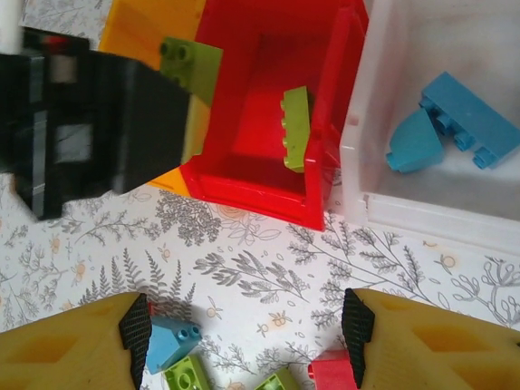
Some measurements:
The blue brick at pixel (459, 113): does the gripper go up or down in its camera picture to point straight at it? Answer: up
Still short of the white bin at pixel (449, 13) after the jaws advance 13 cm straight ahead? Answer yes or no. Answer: Yes
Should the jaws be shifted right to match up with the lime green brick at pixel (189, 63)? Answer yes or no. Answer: No
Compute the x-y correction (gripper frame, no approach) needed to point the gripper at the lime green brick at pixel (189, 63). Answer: Left 2.9 cm, then up 4.3 cm
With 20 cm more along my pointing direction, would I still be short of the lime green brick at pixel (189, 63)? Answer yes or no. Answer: No
